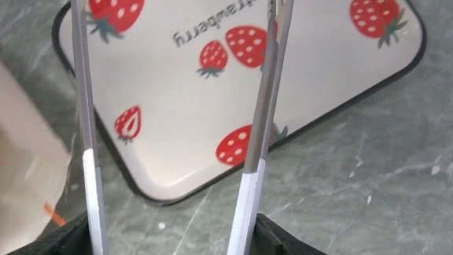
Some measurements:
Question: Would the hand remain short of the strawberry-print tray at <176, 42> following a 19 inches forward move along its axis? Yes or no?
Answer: no

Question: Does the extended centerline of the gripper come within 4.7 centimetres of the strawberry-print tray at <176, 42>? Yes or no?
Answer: no

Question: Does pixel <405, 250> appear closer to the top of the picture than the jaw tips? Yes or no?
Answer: no

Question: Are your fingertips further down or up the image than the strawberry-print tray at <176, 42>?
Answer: down

